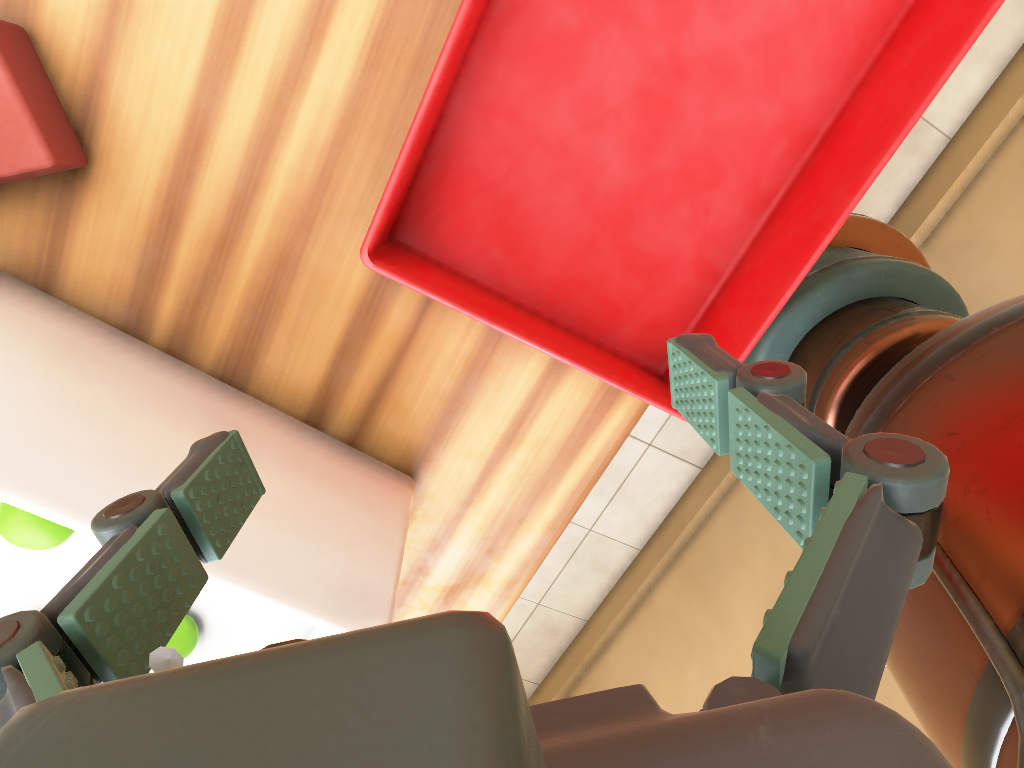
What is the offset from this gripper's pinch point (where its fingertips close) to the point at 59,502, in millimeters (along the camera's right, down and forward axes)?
(-228, 53, 112)

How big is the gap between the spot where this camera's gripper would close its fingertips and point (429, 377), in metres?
0.310

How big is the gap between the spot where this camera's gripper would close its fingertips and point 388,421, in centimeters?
33.5

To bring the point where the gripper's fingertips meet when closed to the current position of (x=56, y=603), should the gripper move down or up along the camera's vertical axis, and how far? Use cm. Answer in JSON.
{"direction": "down", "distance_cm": 3.3}

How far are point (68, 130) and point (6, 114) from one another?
35 millimetres

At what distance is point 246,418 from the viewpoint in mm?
437

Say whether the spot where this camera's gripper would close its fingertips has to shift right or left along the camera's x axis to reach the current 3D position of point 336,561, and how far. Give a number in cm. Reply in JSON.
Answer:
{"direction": "left", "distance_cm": 10.5}

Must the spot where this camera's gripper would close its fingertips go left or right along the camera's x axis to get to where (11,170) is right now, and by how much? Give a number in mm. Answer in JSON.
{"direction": "left", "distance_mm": 322}

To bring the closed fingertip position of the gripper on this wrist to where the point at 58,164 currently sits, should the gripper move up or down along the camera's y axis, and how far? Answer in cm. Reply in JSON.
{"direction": "up", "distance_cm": 16.2}

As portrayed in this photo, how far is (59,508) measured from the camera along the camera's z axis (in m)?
0.281

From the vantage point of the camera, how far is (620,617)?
1472 mm

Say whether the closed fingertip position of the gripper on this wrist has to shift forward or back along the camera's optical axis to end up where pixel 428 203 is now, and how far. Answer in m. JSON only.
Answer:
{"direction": "forward", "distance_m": 0.240}

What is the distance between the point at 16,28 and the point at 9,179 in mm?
98

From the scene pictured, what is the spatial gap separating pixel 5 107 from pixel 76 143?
4.2cm

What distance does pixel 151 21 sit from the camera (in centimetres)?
35.9

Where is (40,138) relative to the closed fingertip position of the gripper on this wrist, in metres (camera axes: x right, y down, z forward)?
(-0.297, -0.174, 0.179)

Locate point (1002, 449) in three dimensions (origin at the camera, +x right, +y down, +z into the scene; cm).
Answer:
(28.3, 3.8, 30.3)

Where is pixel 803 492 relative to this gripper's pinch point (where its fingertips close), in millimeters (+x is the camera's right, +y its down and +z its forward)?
(74, 11, -68)

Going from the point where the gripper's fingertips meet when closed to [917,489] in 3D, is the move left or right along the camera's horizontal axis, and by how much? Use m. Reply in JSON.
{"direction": "right", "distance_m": 0.085}

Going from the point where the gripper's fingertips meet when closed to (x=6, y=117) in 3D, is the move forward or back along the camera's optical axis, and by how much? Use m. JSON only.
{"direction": "forward", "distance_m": 0.171}
